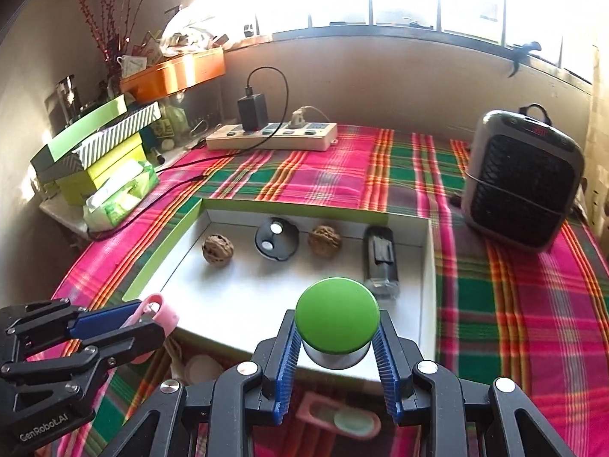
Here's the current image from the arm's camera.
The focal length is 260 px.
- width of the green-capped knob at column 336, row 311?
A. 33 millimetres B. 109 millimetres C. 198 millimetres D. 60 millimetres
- A. 33 millimetres
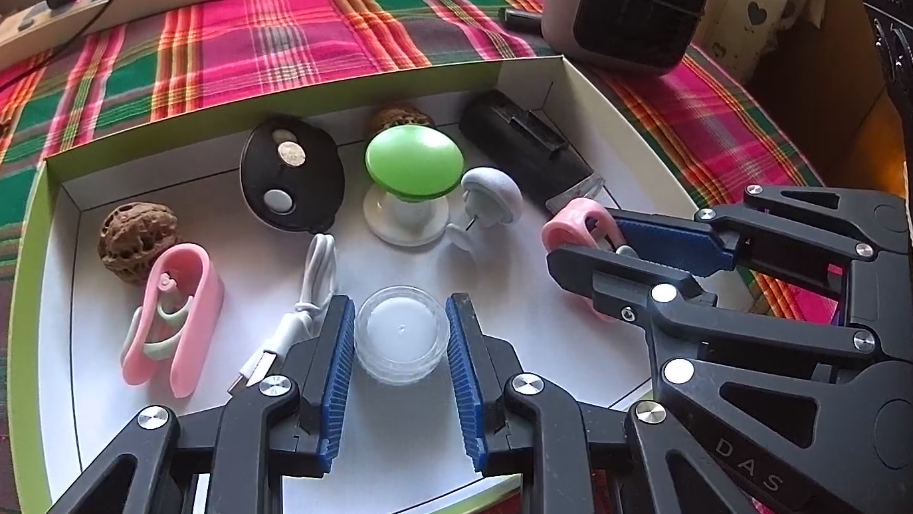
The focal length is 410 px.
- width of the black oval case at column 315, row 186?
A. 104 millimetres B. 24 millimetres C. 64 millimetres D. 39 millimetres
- D. 39 millimetres
